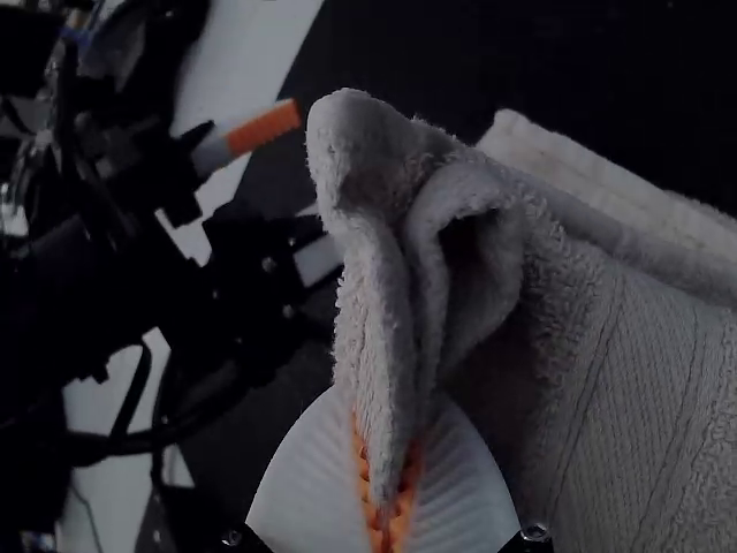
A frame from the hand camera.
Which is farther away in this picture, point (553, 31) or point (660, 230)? Point (553, 31)
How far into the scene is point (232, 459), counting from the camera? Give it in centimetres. 43.8 cm
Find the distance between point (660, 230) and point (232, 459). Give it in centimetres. 34.5 cm
